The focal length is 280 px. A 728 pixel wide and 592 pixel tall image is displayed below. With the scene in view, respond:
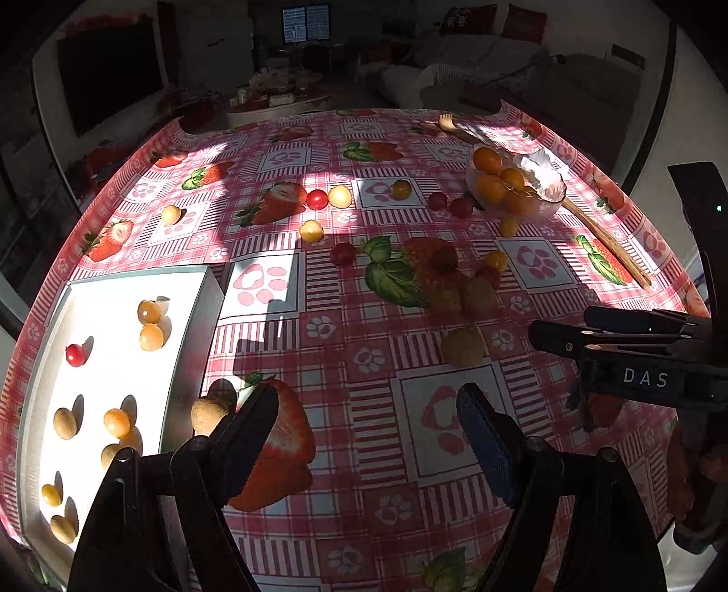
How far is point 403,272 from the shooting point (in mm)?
220

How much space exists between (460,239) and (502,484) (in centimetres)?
22.2

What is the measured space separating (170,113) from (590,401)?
12.728 ft

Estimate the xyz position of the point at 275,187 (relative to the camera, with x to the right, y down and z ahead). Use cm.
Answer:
(-10.7, -14.7, 29.8)

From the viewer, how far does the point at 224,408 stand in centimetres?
14.0

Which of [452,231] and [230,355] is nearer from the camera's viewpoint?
[230,355]

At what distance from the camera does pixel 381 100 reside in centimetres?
222.8

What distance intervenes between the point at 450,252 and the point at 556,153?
1.355 feet

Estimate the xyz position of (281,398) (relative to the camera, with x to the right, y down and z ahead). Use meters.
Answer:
(-0.052, 0.053, 0.161)

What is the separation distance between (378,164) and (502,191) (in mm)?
166

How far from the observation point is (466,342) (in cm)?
16.2

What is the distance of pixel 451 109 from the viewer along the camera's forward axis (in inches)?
38.89

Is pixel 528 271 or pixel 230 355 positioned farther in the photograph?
pixel 528 271

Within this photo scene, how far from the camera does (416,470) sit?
13.6 cm

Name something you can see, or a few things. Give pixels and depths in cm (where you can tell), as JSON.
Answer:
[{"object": "white tray", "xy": [108, 292]}, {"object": "tan fruit", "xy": [208, 414], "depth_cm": 13.1}]

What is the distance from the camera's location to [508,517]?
0.115 m

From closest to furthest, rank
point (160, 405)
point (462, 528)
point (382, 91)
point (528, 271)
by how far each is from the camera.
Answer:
point (462, 528), point (160, 405), point (528, 271), point (382, 91)

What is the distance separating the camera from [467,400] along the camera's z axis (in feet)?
0.322
